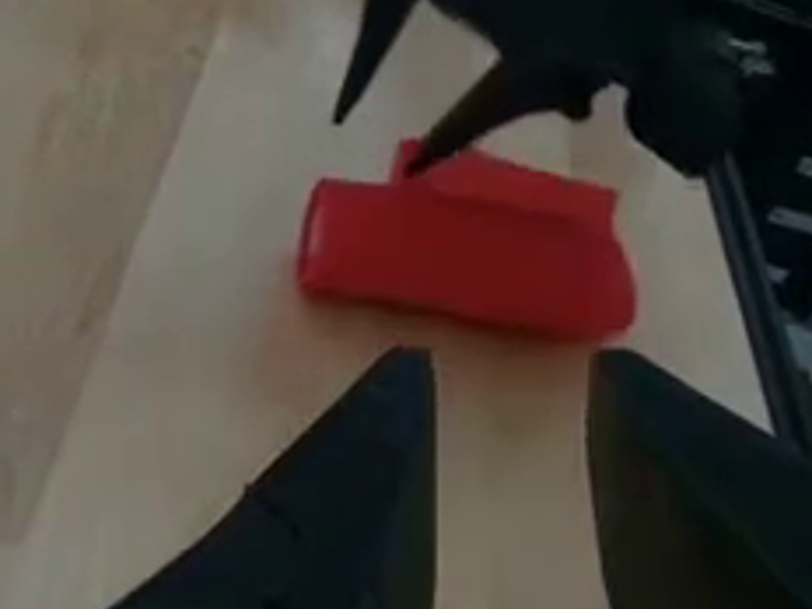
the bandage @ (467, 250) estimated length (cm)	12.7
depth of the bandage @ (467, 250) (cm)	41.3
